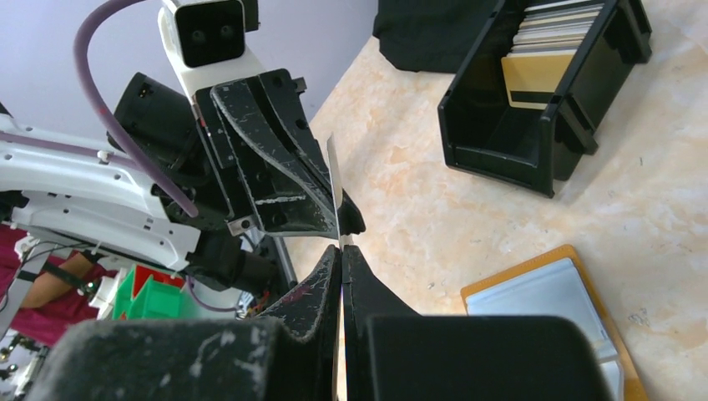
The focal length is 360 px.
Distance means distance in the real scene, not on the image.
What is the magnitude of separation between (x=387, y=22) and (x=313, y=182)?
0.533 metres

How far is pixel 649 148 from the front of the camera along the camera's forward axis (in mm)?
273

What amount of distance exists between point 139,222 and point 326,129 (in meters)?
0.368

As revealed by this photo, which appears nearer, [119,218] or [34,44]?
[119,218]

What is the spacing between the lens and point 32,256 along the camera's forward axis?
0.704m

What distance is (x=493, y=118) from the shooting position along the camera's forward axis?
38.0 cm

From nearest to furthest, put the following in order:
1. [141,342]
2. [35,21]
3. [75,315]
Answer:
[141,342] → [35,21] → [75,315]

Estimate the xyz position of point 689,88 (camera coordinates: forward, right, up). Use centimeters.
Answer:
(27.0, 25.4, 8.6)

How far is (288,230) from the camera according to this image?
0.749ft

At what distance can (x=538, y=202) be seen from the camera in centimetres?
32.0

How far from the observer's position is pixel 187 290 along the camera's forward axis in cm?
84.9

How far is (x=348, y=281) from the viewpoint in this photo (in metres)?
0.102

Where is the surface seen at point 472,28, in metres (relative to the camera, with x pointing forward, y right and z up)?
(0.473, 0.157, 0.229)

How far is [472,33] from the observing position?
47.0 cm

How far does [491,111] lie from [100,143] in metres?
0.401

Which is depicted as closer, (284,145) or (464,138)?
(284,145)

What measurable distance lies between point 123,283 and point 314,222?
105.3cm
